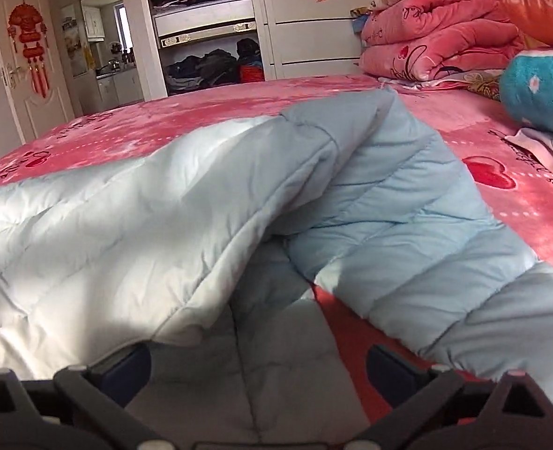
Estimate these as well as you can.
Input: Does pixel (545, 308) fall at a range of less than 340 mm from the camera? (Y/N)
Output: Y
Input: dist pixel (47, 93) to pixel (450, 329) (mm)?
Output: Approx. 3036 mm
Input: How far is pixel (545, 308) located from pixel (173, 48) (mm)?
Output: Approx. 2566 mm
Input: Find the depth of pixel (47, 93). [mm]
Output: Approx. 2232 mm
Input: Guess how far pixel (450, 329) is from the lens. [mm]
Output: Approx. 159 mm
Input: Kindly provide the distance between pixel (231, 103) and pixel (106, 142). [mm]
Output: Approx. 321 mm
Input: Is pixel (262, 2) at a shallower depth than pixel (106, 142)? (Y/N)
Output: N
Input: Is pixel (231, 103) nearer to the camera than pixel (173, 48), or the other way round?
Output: Pixel (231, 103)
